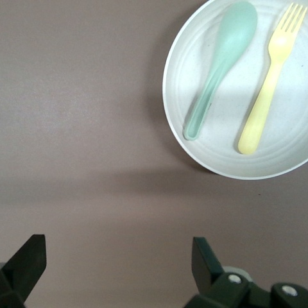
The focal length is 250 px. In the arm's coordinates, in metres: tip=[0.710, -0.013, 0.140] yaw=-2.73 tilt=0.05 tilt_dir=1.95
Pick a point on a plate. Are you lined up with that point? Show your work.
Plate: at (305, 109)
Going straight down, the gripper lands at: (126, 191)
Offset right in the picture: about 0.210 m
Offset up in the picture: about 0.095 m
Picture right, in the arm's axes = (cos(yaw), sin(yaw)) = (cos(-2.73), sin(-2.73)) = (-0.916, -0.400)
Picture up, in the arm's axes = (-sin(yaw), cos(yaw)) = (0.400, -0.916)
Move = offset right * picture right + offset up * picture up = 0.210 * (-0.916, -0.400) + 0.095 * (0.400, -0.916) = (-0.154, -0.171) m
Goal = tip + move = (0.710, -0.013) + (-0.154, -0.171) = (0.556, -0.184) m
Length of the move = sqrt((-0.154)^2 + (-0.171)^2) = 0.230 m
Lined up (within 0.02 m)? 0.230 >= 0.02, so no
